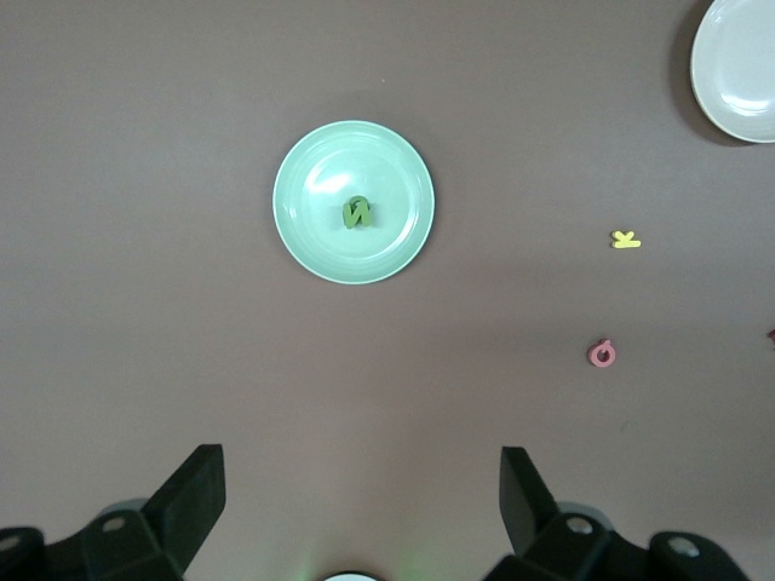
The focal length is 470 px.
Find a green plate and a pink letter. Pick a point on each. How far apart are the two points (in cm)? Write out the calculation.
Green plate: pixel (316, 236), depth ~ 60.9 cm
Pink letter: pixel (602, 354), depth ~ 63.7 cm
Offset across the image ~ 41.5 cm
Depth offset = 63.7 - 60.9 = 2.8 cm
Total distance = sqrt(offset across the image**2 + depth offset**2) = sqrt(41.5**2 + 2.8**2) = 41.6 cm
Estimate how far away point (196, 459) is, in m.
0.136
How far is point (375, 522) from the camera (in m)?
0.691
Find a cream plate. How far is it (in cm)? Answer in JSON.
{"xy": [739, 68], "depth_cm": 56.6}
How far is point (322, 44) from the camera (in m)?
0.571
